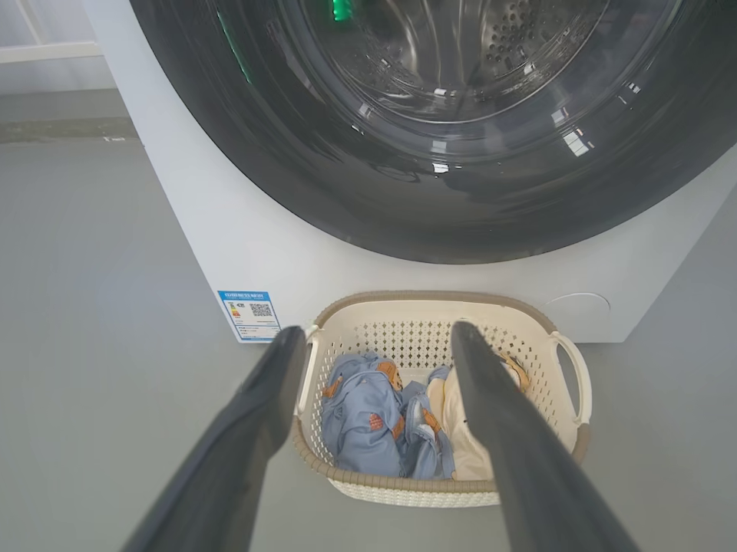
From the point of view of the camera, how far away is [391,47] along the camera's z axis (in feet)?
1.079

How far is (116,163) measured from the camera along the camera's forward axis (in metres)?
0.983

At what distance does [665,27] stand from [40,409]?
80.0 cm

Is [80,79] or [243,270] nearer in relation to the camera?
[243,270]

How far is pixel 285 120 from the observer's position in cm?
31.0

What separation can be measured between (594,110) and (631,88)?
30 millimetres

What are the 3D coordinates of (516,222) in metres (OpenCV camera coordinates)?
(0.137, -0.049, 0.348)

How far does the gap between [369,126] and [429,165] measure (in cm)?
6.5

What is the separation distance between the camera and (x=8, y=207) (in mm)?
862

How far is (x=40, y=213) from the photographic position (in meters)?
0.839

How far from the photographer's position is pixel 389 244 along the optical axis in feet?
1.238

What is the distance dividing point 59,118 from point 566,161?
1264 mm

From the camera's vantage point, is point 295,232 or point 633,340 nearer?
point 295,232

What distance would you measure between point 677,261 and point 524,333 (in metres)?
0.193

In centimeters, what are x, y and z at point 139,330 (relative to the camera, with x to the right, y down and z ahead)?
(-35.7, 8.5, 61.3)

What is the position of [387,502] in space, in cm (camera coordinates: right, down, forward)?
(2.0, 24.0, 40.5)

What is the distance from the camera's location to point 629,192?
314 mm

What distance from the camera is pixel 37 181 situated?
0.934 metres

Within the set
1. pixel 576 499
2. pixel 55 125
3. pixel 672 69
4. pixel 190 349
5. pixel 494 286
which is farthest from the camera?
pixel 55 125

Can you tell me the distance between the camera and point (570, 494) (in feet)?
0.205

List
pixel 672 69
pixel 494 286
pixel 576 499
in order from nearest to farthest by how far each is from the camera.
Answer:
pixel 576 499 < pixel 672 69 < pixel 494 286

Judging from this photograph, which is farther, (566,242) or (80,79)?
(80,79)

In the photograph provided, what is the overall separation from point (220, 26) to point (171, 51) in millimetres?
39
